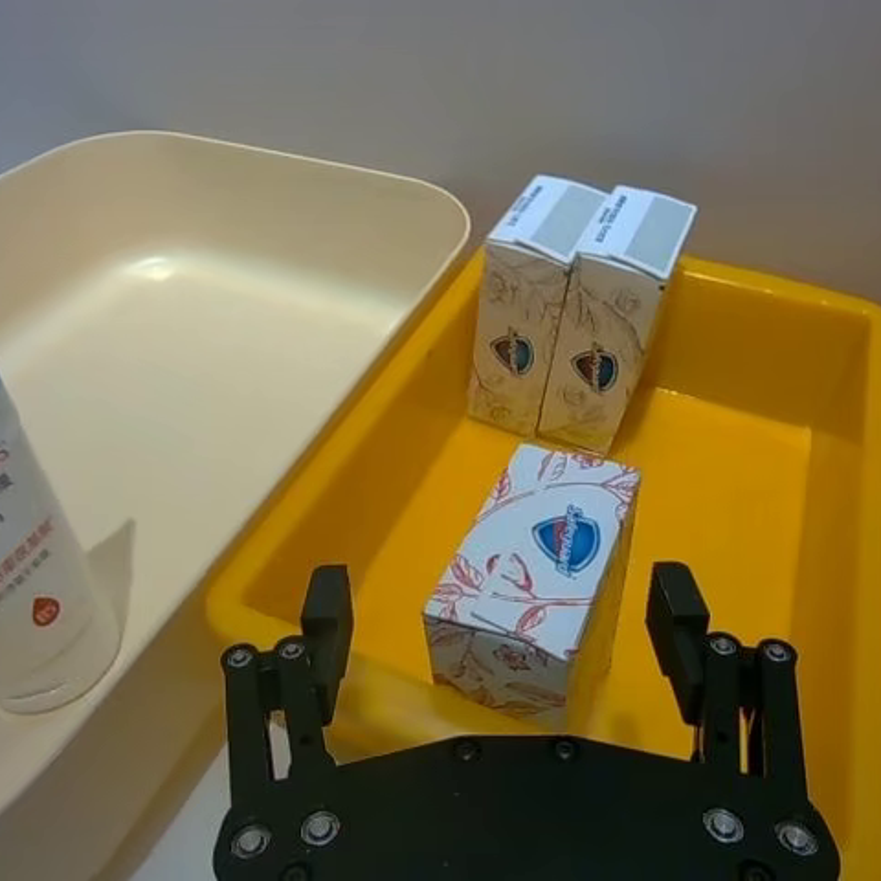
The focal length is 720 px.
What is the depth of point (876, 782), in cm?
16.7
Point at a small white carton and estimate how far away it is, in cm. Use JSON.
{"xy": [524, 604], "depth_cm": 16.1}
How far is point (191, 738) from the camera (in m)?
0.231
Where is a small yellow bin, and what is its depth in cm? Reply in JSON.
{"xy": [757, 432], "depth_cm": 34.5}
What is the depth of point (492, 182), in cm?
35.0
